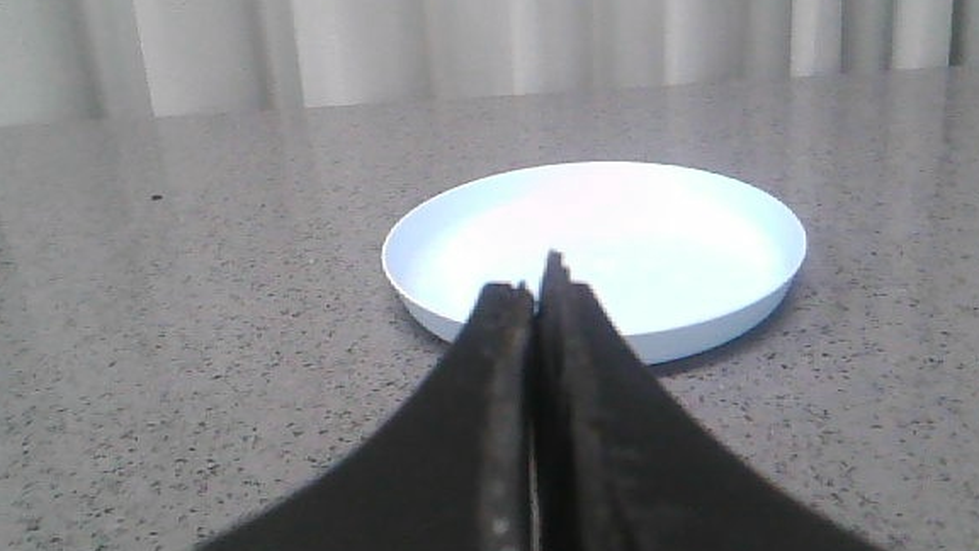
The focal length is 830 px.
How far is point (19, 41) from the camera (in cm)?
69.2
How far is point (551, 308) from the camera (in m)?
0.114
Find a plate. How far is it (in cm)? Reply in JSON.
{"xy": [592, 242], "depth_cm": 41.1}
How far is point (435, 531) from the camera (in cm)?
6.1
